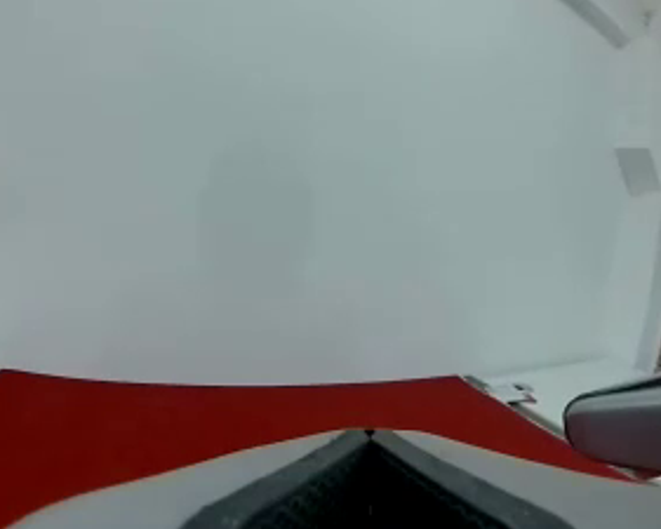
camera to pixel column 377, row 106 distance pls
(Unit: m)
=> About 0.811 meters.
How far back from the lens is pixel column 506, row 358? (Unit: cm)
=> Looks like 106.9 centimeters.
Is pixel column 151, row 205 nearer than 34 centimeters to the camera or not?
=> No
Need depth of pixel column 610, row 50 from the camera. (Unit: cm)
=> Estimated at 110.2 centimeters.
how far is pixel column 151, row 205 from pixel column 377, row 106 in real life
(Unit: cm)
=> Roughly 55.7 centimeters in a straight line.
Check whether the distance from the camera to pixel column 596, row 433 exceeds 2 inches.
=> Yes
